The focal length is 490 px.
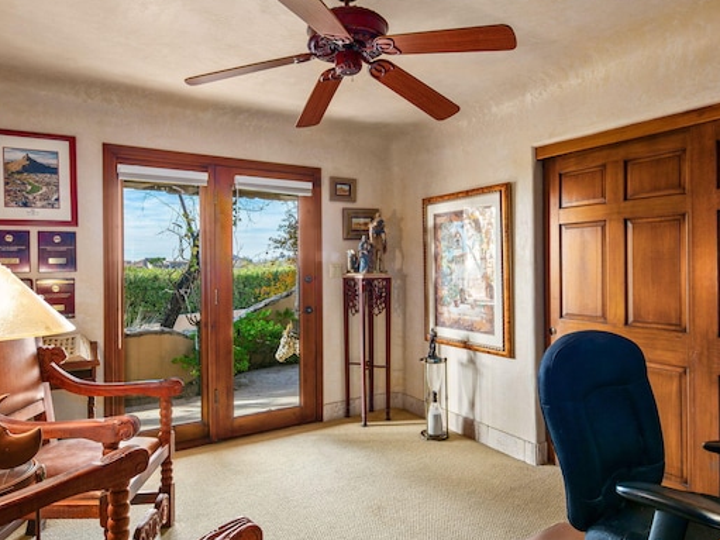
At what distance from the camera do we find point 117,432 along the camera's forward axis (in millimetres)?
1975

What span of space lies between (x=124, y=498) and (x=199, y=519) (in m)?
1.31

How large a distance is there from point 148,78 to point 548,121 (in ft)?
8.14

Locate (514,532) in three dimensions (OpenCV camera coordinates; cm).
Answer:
(75, 127, 239)

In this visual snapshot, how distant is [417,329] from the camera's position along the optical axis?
168 inches

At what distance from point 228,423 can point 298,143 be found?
2.25 m

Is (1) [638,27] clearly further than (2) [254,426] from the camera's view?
No

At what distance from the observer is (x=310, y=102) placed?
92.7 inches

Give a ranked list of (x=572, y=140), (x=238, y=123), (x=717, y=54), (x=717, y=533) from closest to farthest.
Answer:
(x=717, y=533)
(x=717, y=54)
(x=572, y=140)
(x=238, y=123)

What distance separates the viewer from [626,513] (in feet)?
5.22

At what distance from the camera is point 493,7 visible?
219 centimetres

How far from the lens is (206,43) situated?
2496 mm

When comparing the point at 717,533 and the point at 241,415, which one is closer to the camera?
the point at 717,533

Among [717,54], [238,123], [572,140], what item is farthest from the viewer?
[238,123]

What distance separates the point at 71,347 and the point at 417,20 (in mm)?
2633

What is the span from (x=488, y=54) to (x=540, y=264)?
4.51 feet

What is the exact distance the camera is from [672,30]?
2411mm

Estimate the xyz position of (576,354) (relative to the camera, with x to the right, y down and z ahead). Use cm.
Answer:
(71, 28, 162)

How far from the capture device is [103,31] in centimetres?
238

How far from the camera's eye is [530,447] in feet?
10.6

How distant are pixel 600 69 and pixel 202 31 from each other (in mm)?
2163

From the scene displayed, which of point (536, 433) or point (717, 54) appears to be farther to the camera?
point (536, 433)

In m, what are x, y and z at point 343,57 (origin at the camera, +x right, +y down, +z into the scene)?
(-0.06, -0.80, 1.86)
